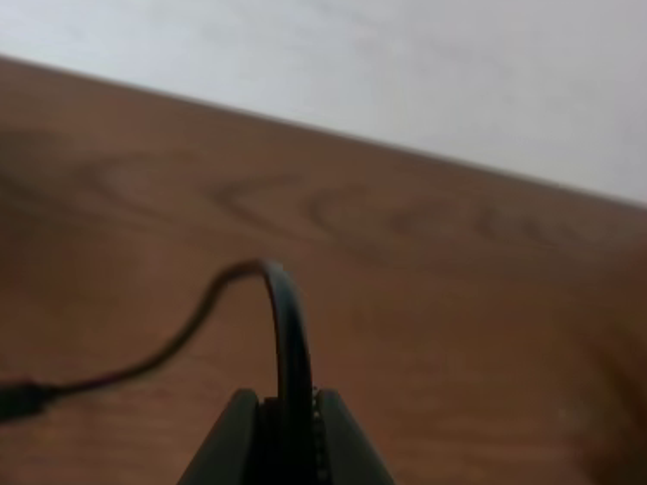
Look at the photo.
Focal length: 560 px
The photo places the spot at 390,161 at a depth of 63.7 centimeters.
The z-distance from the camera to the spot at 126,7 is 41.7 centimeters.
Of the two, the spot at 64,382 and the spot at 316,135, the one nearest the camera is the spot at 64,382.
The distance between the lens and the spot at 323,81 is 53.3 centimeters.
In terms of distance to the camera, between the spot at 525,344 and the spot at 47,188 the larger belongs to the spot at 525,344.
The spot at 316,135 and the spot at 47,188 are 28.2 centimeters apart.
